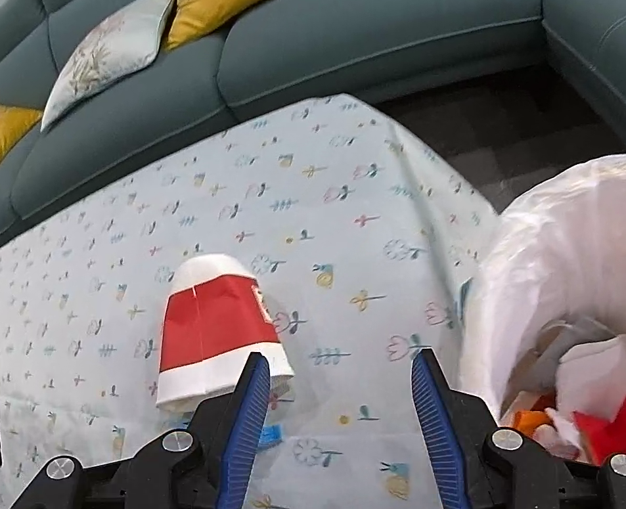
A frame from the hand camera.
(1) Work out how far the floral tablecloth near <232, 209> is from the camera's viewpoint. Use a full sentence.
Solution: The estimated depth of the floral tablecloth near <232, 209> from the camera is 34.3 centimetres.
(2) Looking at this photo, what's the depth of the point at <608, 439>? Use a full sentence.
Solution: The photo places the point at <608, 439> at a depth of 22.8 centimetres.
(3) what depth is the point at <40, 167> at
Use a full sentence.
Solution: From the viewpoint of this photo, the point at <40, 167> is 87.5 centimetres away.
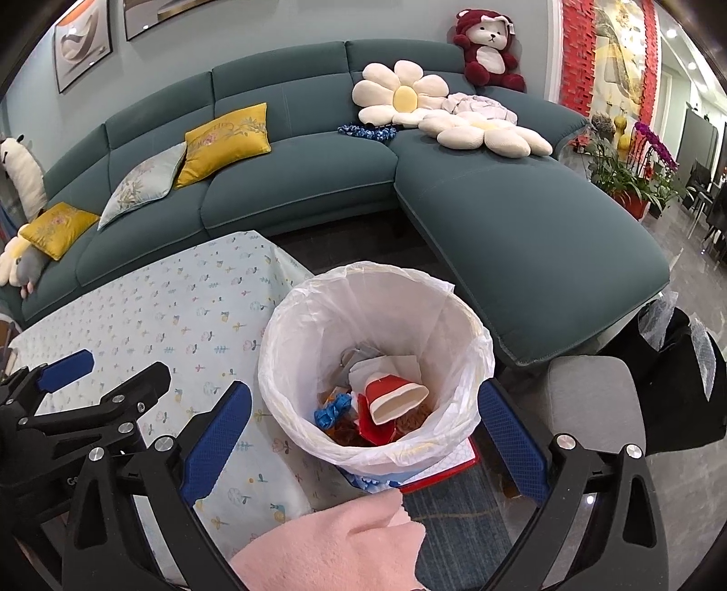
(4) Work out how far the white plastic bag near <377, 313> is from the camera's viewpoint. Use a full sentence.
Solution: The estimated depth of the white plastic bag near <377, 313> from the camera is 42.6 centimetres.
(5) Looking at this photo, what's the depth of the point at <264, 293>? Use a full sentence.
Solution: The photo places the point at <264, 293> at a depth of 39.8 centimetres.
(6) what depth is the red paper cup near <395, 400> at
Use a full sentence.
Solution: From the viewpoint of this photo, the red paper cup near <395, 400> is 36.8 centimetres away.
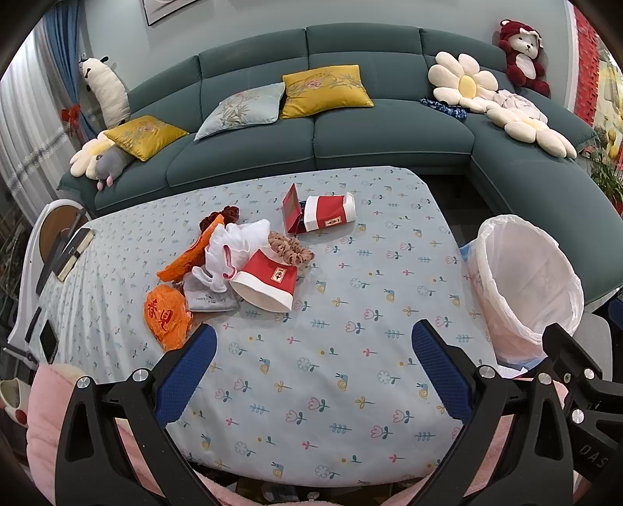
(7) Work out how far the teal corner sofa near <351, 132> is from the camera's viewpoint. Use a full sentence.
Solution: The estimated depth of the teal corner sofa near <351, 132> from the camera is 83.2 centimetres.
(8) Looking at this photo, what's the depth of the grey pouch near <210, 299>? Use a full sentence.
Solution: The photo places the grey pouch near <210, 299> at a depth of 32.8 centimetres.
(9) what depth is the orange bag near <166, 315> at
Use a full sentence.
Solution: From the viewpoint of this photo, the orange bag near <166, 315> is 30.9 centimetres away.
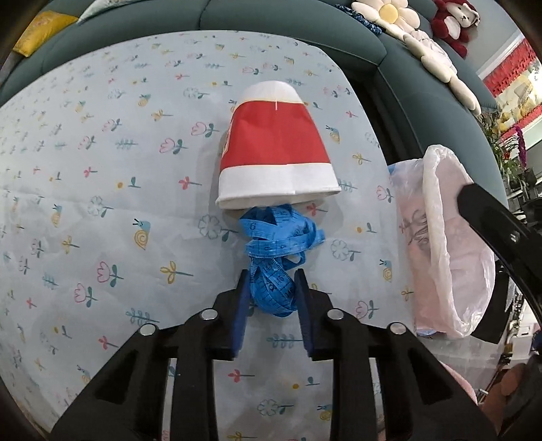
(10) Work out how far the point at <147, 86> is from the camera's viewpoint. Use a full sentence.
Solution: The estimated depth of the point at <147, 86> from the camera is 15.9 centimetres.
(11) Looking at this photo, what's the depth of the point at <205, 116>? Use a full sentence.
Solution: The photo places the point at <205, 116> at a depth of 16.1 centimetres.
(12) what depth is the point at <384, 194> at
Use a full sentence.
Solution: From the viewpoint of this photo, the point at <384, 194> is 18.1 centimetres away.
